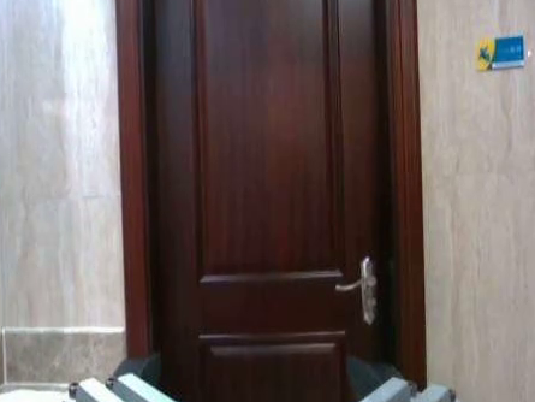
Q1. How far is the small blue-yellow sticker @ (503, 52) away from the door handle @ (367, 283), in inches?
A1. About 23.3in

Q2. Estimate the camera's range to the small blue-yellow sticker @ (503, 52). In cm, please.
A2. About 105.2cm

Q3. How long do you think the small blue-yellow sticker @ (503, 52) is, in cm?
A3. About 12.2cm

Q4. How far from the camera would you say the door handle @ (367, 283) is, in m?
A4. About 1.161m

